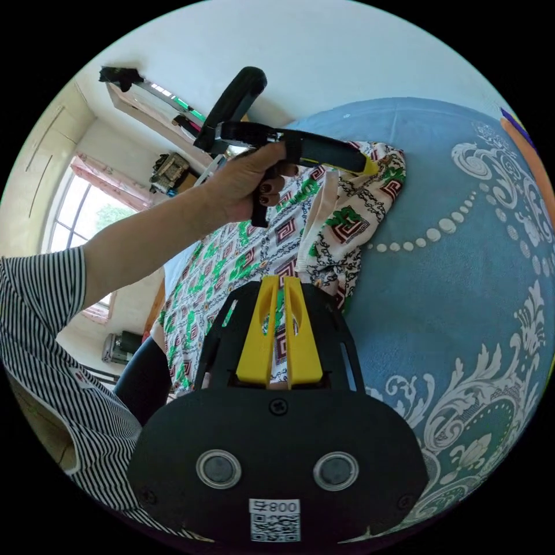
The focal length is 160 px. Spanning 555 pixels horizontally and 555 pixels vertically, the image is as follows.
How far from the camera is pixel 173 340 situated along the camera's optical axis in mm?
499

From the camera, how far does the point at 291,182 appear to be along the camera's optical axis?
40.1cm

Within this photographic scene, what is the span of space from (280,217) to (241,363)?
1.181 feet

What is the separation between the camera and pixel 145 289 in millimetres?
3237

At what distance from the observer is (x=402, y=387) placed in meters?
0.12

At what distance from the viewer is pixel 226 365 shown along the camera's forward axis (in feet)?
0.20

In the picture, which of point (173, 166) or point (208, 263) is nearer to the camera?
point (208, 263)

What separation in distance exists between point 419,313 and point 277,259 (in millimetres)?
254

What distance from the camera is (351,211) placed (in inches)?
9.14

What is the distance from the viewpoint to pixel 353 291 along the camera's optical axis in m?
0.20

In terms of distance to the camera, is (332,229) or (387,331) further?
(332,229)

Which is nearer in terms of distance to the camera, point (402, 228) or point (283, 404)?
point (283, 404)

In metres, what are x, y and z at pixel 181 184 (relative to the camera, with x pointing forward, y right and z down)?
(2.405, -1.850, -1.865)

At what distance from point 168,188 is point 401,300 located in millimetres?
3528

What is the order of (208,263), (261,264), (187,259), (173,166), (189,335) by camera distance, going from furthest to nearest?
(173,166)
(187,259)
(208,263)
(189,335)
(261,264)

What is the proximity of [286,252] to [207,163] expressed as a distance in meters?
2.88

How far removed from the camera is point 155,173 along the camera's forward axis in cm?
196.4

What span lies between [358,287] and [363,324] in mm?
50

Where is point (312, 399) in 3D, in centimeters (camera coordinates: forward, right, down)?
(4.7, 1.1, 4.0)

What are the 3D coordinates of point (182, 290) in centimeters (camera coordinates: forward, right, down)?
(63.7, -42.7, 3.2)

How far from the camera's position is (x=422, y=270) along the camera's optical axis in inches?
5.97

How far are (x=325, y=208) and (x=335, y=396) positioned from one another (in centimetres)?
30.0

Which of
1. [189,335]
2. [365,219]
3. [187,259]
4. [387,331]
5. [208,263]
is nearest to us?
[387,331]
